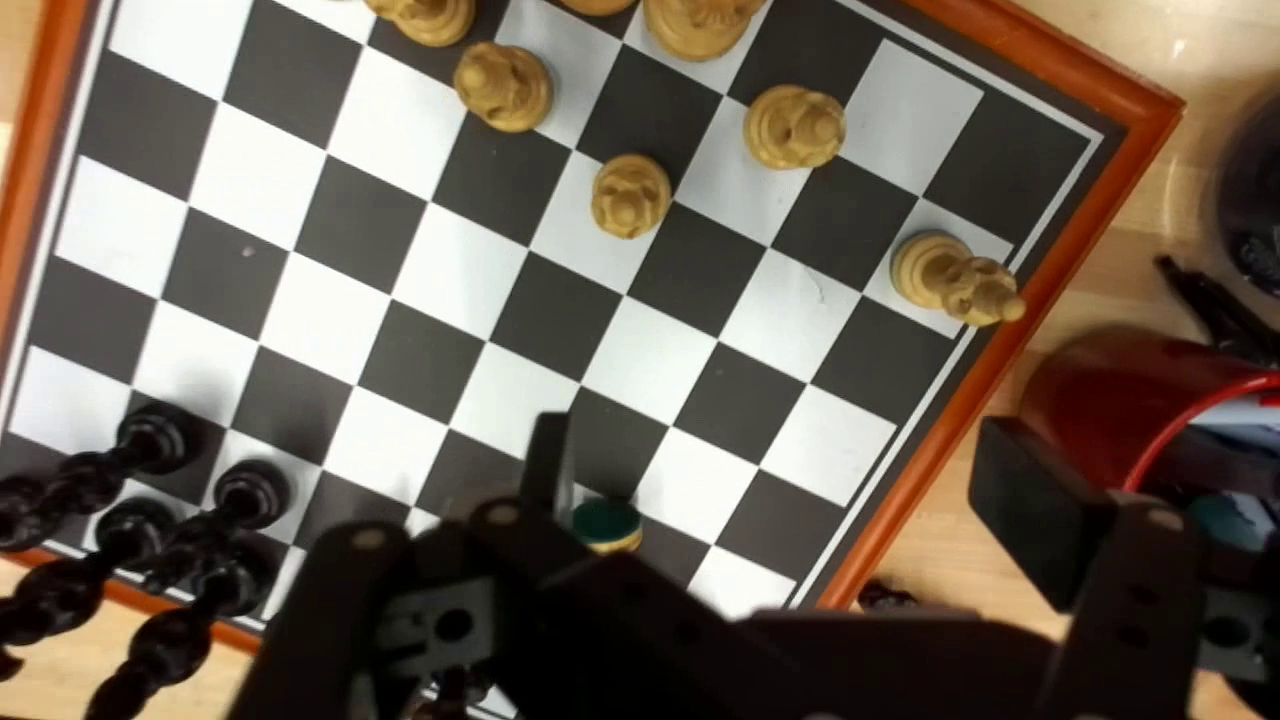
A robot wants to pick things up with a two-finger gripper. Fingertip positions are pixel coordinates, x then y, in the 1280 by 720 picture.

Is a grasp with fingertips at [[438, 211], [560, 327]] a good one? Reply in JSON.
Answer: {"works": false, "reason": "misses"}

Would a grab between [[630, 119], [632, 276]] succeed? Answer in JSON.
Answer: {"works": true}

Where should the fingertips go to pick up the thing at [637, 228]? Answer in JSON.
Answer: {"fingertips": [[565, 184], [689, 216]]}

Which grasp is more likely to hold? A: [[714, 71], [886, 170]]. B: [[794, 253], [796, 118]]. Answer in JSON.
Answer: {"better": "A", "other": "finger_hits_object"}

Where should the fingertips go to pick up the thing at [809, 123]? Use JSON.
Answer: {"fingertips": [[788, 58], [792, 199]]}

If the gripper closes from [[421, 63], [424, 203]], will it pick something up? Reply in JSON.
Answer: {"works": false, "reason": "misses"}

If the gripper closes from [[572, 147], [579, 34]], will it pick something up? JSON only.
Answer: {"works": false, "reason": "slips"}

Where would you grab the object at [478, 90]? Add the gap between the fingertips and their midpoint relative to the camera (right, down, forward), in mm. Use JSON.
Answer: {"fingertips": [[484, 151], [524, 16]], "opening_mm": 42, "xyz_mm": [-43, -86, 230]}

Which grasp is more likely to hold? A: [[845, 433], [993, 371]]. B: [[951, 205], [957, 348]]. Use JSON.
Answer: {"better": "B", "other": "misses"}

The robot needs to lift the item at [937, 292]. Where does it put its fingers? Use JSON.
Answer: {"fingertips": [[909, 329], [972, 216]]}

